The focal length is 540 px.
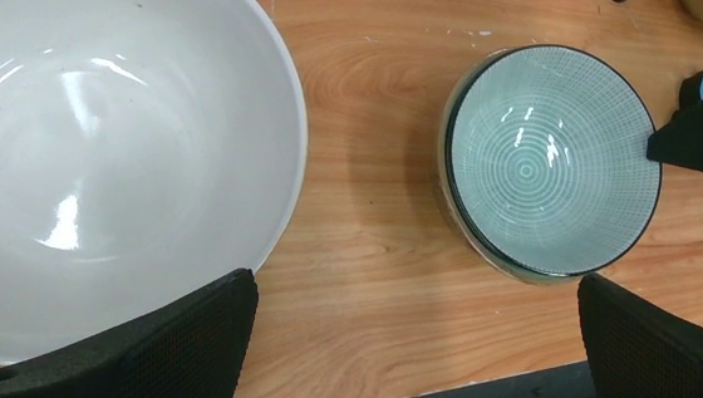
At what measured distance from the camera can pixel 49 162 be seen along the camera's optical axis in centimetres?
24.1

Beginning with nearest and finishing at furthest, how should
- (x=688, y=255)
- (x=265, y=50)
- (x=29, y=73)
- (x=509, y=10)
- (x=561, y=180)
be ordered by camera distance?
(x=265, y=50) < (x=29, y=73) < (x=561, y=180) < (x=509, y=10) < (x=688, y=255)

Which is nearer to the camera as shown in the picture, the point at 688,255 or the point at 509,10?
the point at 509,10

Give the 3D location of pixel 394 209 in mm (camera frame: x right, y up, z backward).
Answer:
(25, -6, -299)

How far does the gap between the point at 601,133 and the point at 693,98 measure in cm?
16.7

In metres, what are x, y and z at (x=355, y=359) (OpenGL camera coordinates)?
(0.003, -0.083, -0.279)

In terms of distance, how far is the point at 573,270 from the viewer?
24.5 centimetres

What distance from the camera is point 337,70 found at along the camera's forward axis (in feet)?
0.98

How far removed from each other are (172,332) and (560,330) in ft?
0.91

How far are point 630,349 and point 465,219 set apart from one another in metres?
0.13

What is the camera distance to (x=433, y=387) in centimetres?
29.1

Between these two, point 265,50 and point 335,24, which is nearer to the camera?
point 265,50

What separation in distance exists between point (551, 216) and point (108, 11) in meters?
0.22

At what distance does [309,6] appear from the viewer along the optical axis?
300mm

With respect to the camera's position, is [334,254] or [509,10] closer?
[334,254]

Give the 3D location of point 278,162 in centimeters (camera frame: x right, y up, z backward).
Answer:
(-2.8, 1.4, -21.8)

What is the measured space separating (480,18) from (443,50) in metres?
0.04

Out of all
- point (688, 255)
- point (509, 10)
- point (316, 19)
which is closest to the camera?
point (316, 19)

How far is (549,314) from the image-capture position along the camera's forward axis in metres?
0.32

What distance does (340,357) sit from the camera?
0.28 metres

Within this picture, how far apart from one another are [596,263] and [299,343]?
151 mm

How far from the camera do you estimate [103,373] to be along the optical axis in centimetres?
8.4

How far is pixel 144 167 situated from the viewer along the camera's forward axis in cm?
25.4
